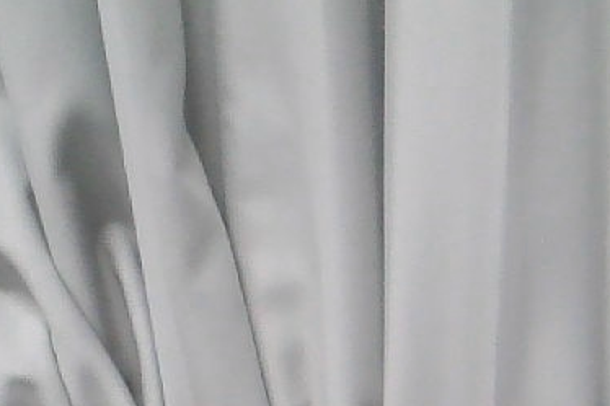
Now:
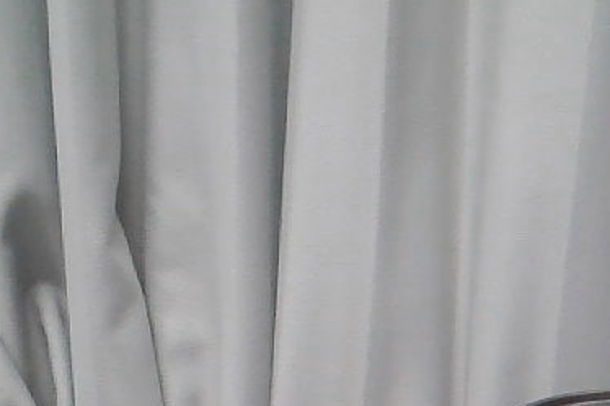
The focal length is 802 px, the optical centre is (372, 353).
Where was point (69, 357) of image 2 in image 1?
[148, 311]
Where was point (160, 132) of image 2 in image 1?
[232, 24]
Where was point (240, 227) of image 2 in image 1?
[337, 138]
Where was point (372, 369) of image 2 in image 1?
[509, 308]
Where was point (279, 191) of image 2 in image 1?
[384, 88]
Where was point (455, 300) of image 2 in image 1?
out of view
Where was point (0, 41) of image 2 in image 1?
out of view
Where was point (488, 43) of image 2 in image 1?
out of view
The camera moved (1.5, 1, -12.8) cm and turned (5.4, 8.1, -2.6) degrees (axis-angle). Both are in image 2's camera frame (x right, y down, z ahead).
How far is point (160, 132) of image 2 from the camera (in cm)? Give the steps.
Same point in image 1: (232, 24)
Lens distortion: small
Corrected for the turn = (232, 24) rotated by (-5.4, -8.1, 2.6) degrees = (132, 91)
Shift in y = 91 − 132 = -41 px
Pixels from centre = 91 − 353 = -262 px
Depth = (focal length × move down − pixels from centre × move ahead) / shift = (802 × 1 − (-262) × (-12.8)) / (-41) = (802 − 3353.6) / (-41) = -2551.6 / (-41) = 62.2 cm
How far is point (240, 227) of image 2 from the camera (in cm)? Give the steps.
Same point in image 1: (337, 138)
Lens distortion: small
Corrected for the turn = (337, 138) rotated by (-5.4, -8.1, 2.6) degrees = (232, 211)
Shift in y = 211 − 227 = -16 px
Pixels from centre = 211 − 353 = -142 px
Depth = (focal length × move down − pixels from centre × move ahead) / shift = (802 × 1 − (-142) × (-12.8)) / (-16) = (802 − 1817.6) / (-16) = -1015.6 / (-16) = 63.5 cm
